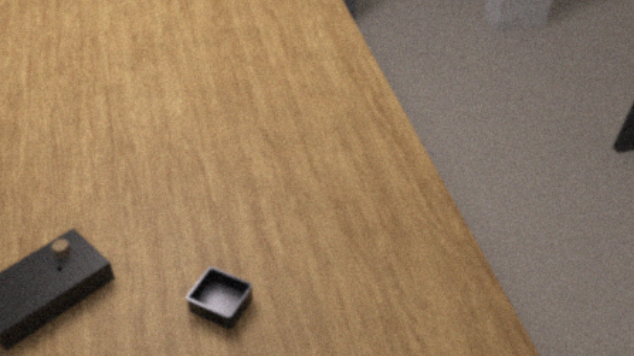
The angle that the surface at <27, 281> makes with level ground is 0 degrees.
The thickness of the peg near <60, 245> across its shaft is 1 in.
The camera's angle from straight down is 47 degrees.
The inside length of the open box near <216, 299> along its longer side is 3 in.
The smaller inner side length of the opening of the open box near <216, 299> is 3 in.
